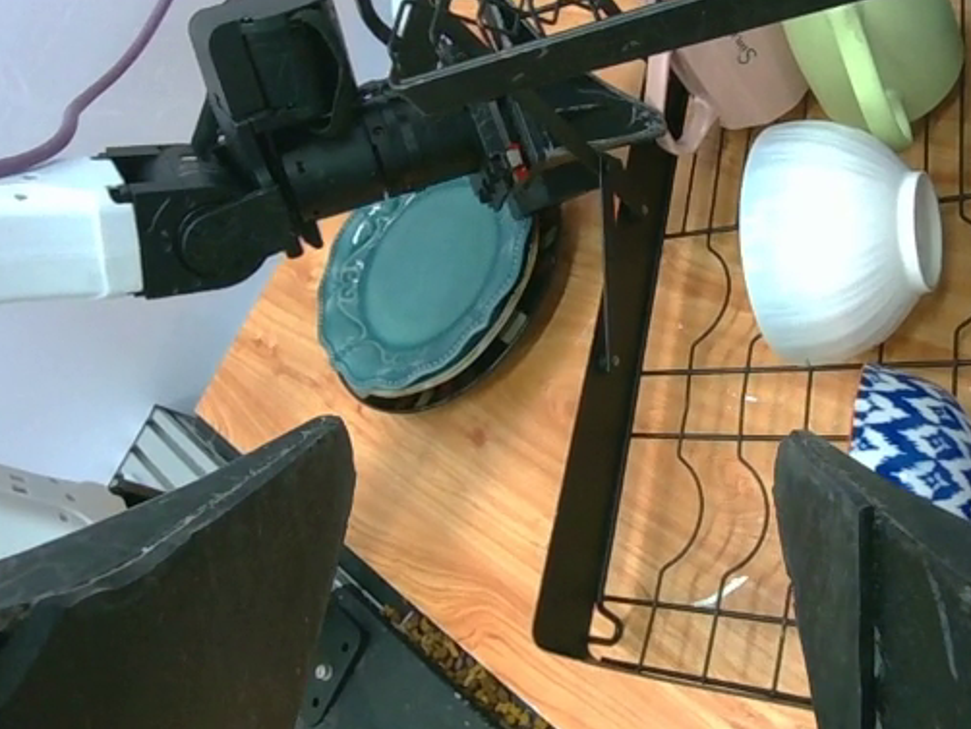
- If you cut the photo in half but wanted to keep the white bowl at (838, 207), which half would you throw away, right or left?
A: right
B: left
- B
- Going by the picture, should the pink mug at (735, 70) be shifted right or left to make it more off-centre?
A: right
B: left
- A
